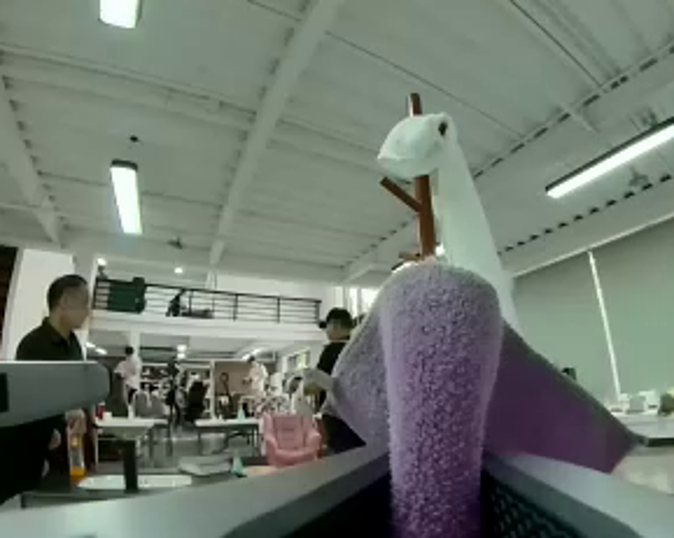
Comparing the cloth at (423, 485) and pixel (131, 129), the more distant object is pixel (131, 129).
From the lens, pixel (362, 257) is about 4.70 m away.
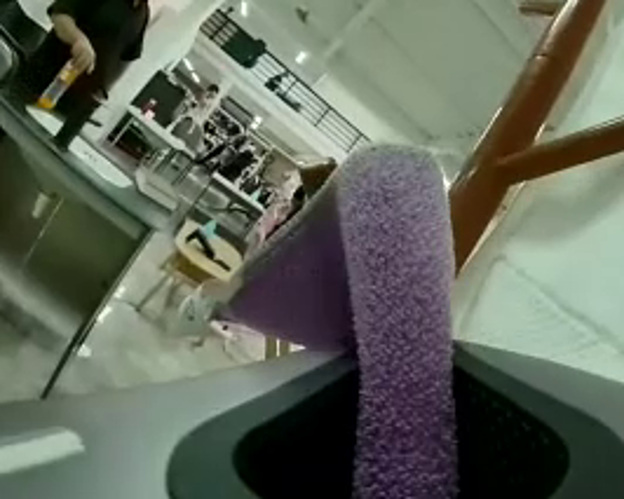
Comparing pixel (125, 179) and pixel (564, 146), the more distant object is pixel (125, 179).
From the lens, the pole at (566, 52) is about 0.17 m away.
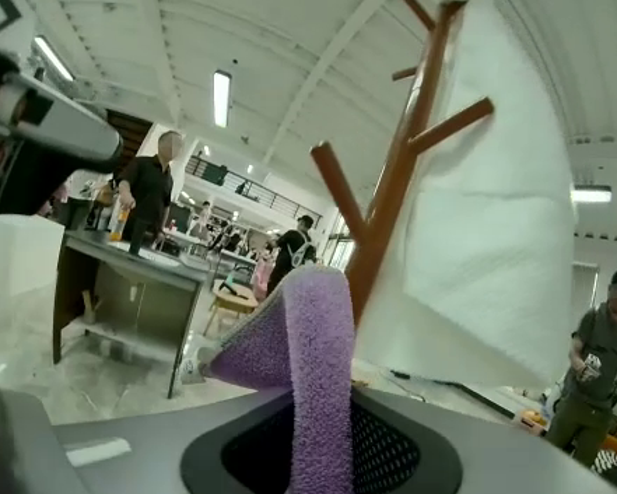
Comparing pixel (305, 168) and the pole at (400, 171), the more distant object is pixel (305, 168).
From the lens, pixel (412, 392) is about 2.00 m away.
